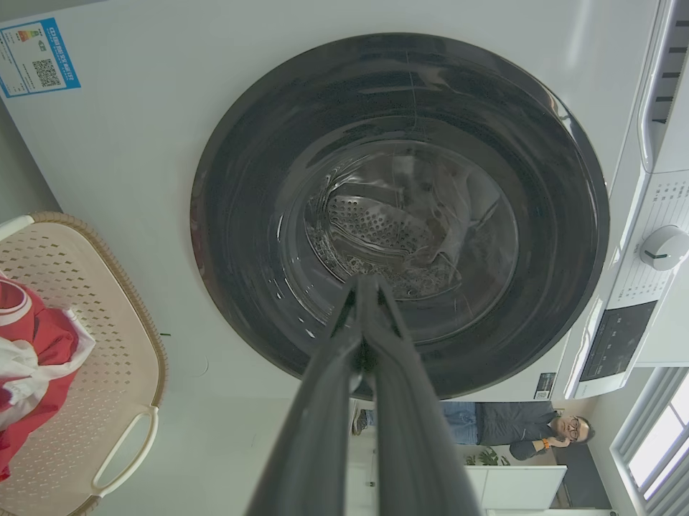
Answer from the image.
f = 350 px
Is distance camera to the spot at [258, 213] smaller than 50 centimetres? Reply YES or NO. YES
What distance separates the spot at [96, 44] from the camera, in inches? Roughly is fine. Somewhere near 14 inches.
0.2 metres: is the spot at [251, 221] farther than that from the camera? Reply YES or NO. YES
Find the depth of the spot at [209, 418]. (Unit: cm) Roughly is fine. It's roughly 84 centimetres from the lens.
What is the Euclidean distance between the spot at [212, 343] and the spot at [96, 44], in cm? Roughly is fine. Just about 42 centimetres.
